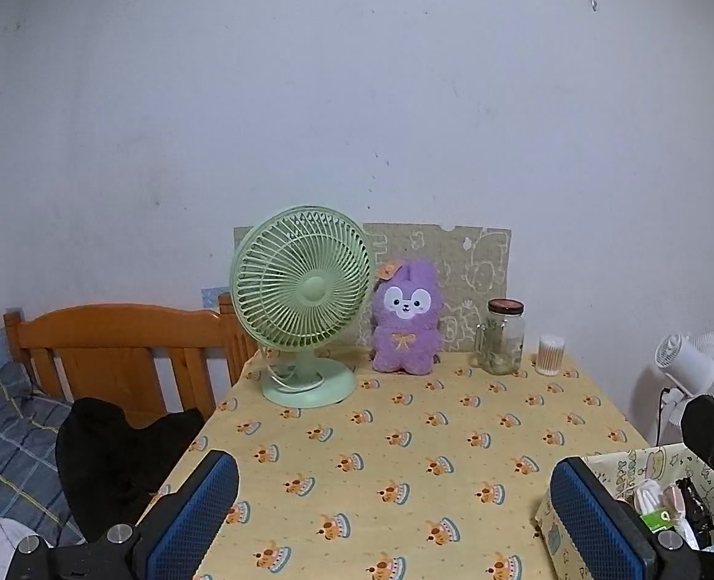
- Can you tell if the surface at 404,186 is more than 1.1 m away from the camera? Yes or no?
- No
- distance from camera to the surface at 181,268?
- Looks like 0.816 m.
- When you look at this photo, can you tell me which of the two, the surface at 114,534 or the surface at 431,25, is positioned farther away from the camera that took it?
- The farther one is the surface at 431,25.
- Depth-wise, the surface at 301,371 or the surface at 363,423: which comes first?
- The closer one is the surface at 363,423.
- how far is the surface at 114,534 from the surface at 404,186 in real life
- approx 0.758 m
